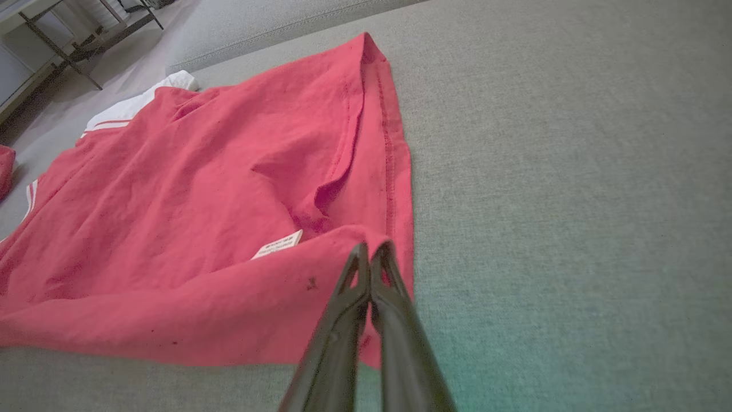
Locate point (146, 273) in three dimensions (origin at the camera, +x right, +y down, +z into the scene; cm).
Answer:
(-14.8, 3.0, 18.6)

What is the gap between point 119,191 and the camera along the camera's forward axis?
0.715 feet

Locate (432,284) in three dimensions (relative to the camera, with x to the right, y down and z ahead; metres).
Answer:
(0.035, 0.029, 0.149)

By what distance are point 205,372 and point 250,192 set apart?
10.9 centimetres

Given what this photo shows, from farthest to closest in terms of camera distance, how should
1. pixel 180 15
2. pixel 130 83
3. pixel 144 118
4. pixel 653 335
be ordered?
pixel 180 15
pixel 130 83
pixel 144 118
pixel 653 335

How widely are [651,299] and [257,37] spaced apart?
25.06 inches

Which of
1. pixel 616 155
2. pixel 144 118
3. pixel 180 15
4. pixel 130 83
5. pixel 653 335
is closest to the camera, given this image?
pixel 653 335

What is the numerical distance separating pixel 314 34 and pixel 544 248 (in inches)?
13.72

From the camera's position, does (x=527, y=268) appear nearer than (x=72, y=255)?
Yes

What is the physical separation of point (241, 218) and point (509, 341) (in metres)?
0.161

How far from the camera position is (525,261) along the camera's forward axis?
0.466 ft

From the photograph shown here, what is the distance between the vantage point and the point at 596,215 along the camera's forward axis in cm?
14.3

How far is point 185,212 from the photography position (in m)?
0.202

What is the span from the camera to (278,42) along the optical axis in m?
0.510

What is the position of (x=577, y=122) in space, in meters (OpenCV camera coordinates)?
(0.132, -0.066, 0.171)

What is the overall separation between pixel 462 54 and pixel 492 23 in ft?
0.183

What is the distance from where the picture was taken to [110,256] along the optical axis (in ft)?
0.665

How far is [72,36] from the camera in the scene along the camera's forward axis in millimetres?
2038

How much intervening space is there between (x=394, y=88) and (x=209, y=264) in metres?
0.185

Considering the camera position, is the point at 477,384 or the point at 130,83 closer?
the point at 477,384

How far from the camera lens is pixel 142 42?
1.924 meters

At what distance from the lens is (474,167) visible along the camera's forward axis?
0.567ft

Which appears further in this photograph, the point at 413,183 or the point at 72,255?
the point at 72,255
